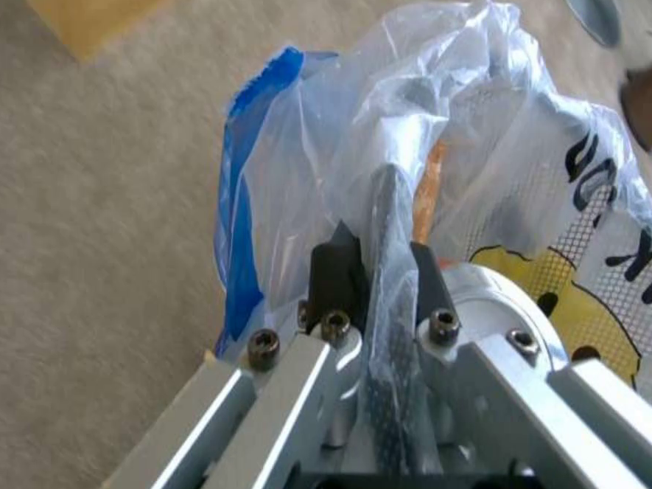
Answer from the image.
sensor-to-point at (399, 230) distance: 4.7 inches
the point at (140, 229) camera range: 18.1 inches
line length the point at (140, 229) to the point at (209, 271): 3.7 inches
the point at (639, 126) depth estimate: 50.6 inches
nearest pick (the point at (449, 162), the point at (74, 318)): the point at (449, 162)
